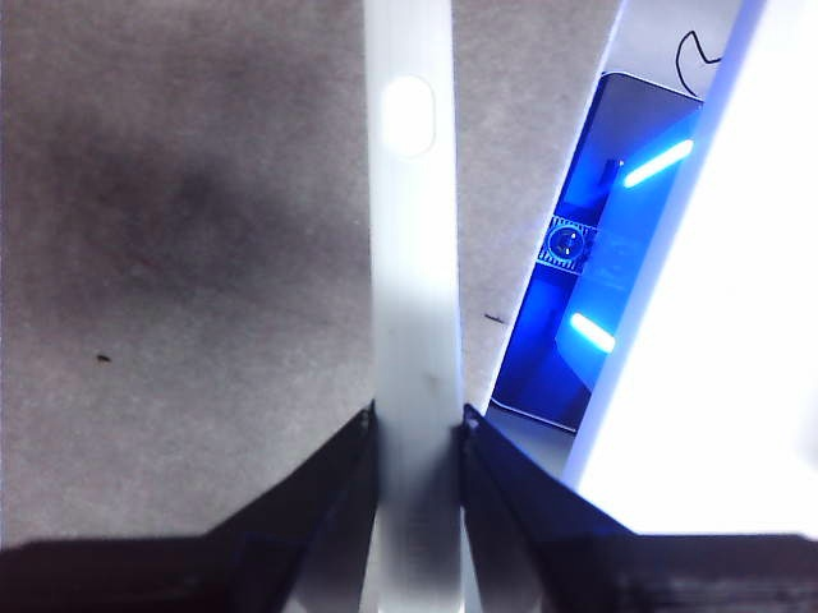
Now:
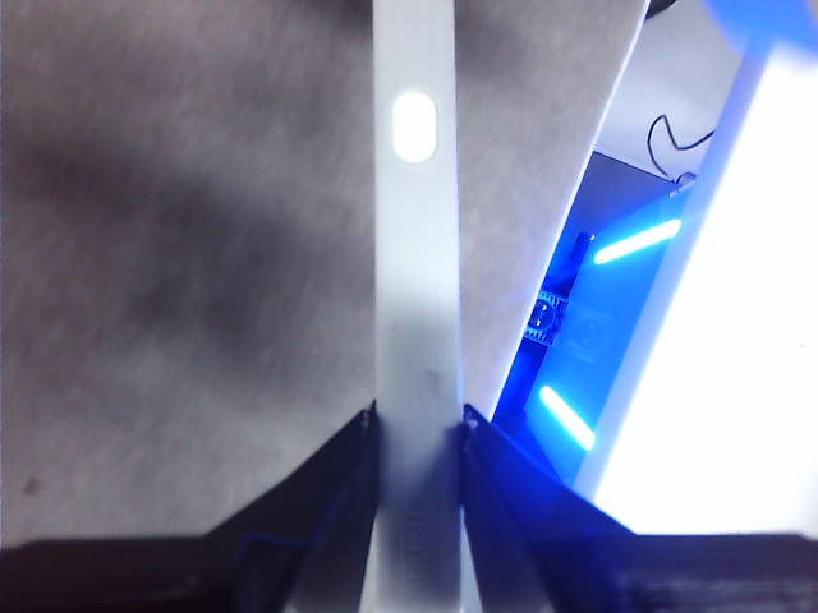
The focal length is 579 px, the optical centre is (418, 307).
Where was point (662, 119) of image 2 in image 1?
[691, 35]
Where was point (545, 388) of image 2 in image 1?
[575, 316]
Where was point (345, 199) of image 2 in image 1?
hidden
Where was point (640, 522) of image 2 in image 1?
[674, 386]
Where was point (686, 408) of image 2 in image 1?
[719, 273]
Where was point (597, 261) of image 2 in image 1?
[625, 186]
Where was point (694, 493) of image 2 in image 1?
[727, 356]
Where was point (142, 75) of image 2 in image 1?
out of view
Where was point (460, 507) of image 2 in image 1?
moved
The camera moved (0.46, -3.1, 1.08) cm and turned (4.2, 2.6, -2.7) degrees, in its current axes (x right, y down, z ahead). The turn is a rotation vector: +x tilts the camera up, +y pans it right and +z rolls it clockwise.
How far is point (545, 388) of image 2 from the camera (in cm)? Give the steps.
In image 1: (575, 316)
Lens distortion: small
With the camera's turn undone = (575, 316) rotated by (-4.2, -2.6, 2.7) degrees = (546, 365)
Parallax in y = 365 - 388 = -23 px
Pixels from centre = 365 - 307 = 58 px
Depth = (focal length · move down - pixels from centre · move ahead) / parallax = (579 · (-3.1) - 58 · 1.08) / (-23) = (-1794.9 - 62.64) / (-23) = -1857.54 / (-23) = 80.8 cm
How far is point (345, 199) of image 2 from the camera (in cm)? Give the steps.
In image 1: hidden, so can't triangulate
Depth by eye ≈ 22.2 cm
